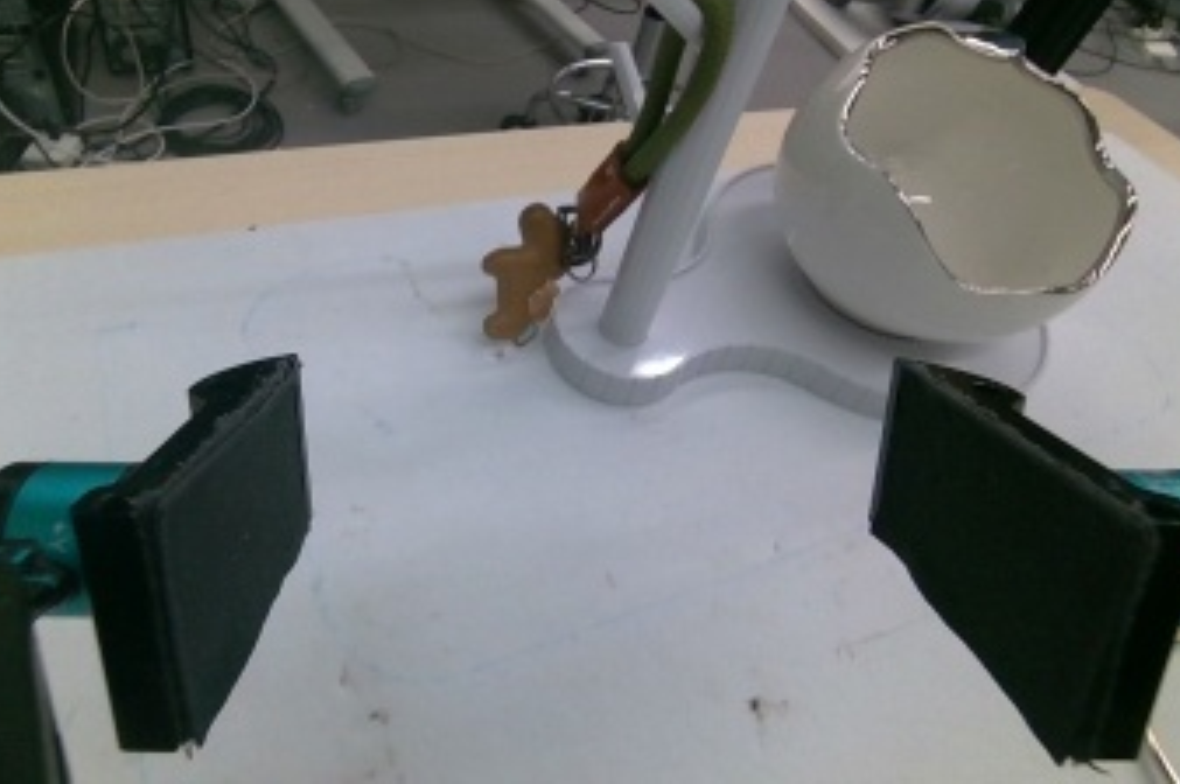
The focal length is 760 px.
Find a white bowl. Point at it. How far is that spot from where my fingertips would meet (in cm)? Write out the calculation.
Where the fingertips would meet: at (583, 414), depth ≈ 11.4 cm
White bowl: at (957, 197), depth ≈ 35.0 cm
Forward = object depth − fingertip depth = 35.0 − 11.4 = 23.6 cm
Right of the fingertips ≈ 19.4 cm
Down from the fingertips ≈ -8.5 cm
Total distance = √(forward² + right² + down²) = √(23.6² + 19.4² + (-8.5)²) = 31.7 cm
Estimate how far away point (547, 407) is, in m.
0.295
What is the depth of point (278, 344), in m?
0.292
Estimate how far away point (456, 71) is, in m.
1.680
